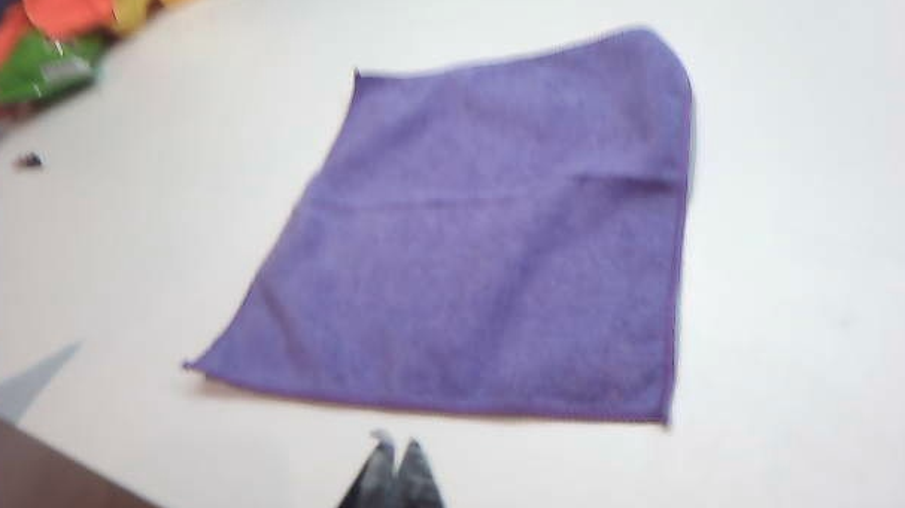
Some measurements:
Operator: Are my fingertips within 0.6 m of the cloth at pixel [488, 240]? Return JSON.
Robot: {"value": true}
